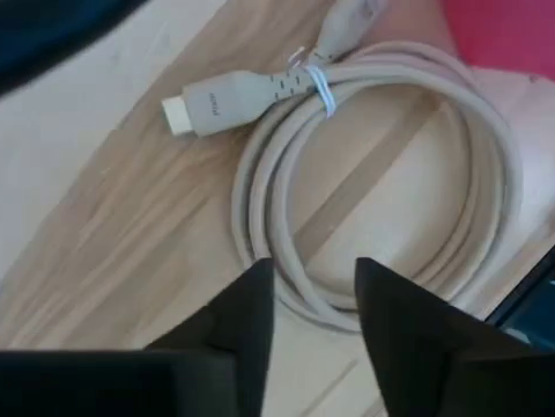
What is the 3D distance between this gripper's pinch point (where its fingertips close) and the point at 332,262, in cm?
9.4

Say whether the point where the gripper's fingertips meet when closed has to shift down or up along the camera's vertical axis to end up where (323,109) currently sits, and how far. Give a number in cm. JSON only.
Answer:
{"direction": "up", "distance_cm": 6.3}

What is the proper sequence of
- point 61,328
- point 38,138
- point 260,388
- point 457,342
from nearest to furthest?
point 457,342 < point 260,388 < point 38,138 < point 61,328

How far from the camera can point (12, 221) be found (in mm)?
154

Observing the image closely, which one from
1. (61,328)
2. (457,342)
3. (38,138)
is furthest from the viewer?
(61,328)

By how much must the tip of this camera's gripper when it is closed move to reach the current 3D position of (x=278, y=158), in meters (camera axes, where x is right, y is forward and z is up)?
(-0.012, 0.051, 0.042)

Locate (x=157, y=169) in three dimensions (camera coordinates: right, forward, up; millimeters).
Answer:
(-52, 165, 17)

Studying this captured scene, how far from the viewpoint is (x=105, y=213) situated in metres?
0.16

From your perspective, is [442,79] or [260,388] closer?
[260,388]

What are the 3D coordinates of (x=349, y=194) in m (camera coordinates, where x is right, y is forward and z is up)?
(0.037, 0.192, 0.007)

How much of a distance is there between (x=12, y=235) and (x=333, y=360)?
18.0cm

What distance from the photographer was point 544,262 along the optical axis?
0.24m

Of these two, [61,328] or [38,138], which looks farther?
[61,328]

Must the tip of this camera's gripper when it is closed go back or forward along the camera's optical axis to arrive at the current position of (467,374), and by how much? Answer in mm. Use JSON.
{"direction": "back", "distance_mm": 57}

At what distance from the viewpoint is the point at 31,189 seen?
153 millimetres

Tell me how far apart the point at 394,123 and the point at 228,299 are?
0.14m

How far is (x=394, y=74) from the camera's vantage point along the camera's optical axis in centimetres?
16.1

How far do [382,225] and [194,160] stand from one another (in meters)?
0.10

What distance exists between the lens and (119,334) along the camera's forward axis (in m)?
0.18

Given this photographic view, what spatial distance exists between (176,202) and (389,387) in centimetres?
12.2

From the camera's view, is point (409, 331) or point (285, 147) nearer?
point (409, 331)

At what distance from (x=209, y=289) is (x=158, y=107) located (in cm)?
9.0

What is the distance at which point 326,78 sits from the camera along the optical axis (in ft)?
0.51

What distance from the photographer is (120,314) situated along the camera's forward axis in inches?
7.08

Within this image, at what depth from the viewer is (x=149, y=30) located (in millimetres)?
148

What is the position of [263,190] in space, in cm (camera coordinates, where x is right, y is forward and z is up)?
(-0.6, 16.3, 0.8)

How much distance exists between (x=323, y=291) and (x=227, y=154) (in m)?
0.09
